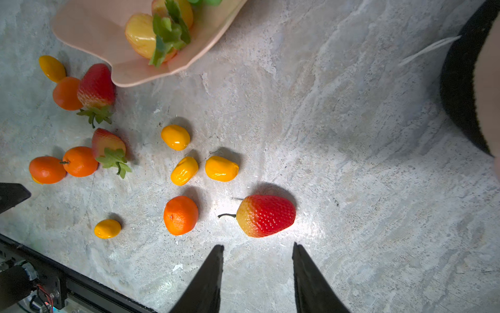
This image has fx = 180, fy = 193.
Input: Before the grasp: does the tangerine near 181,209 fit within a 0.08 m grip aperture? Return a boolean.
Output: True
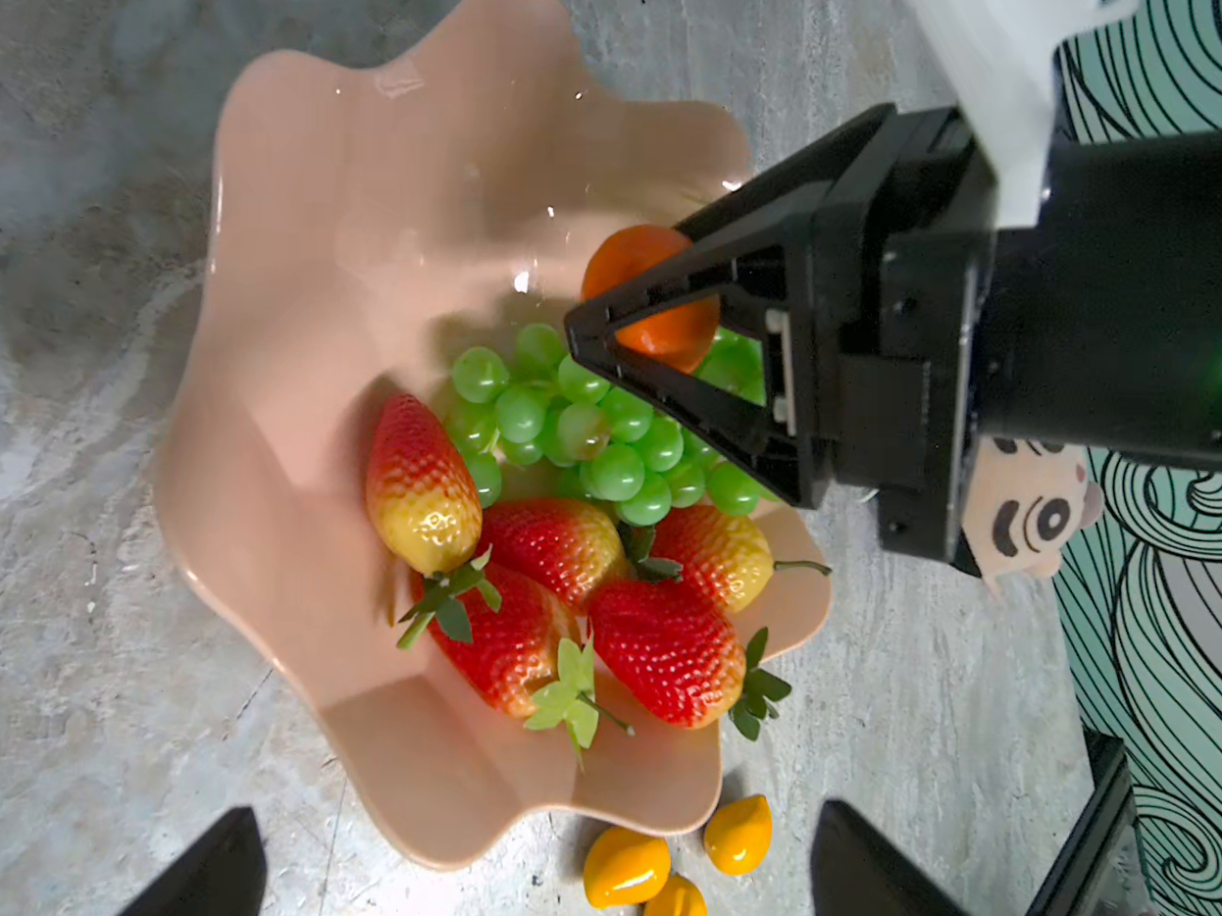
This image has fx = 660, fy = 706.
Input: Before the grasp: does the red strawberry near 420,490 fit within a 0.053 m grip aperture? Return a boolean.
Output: True
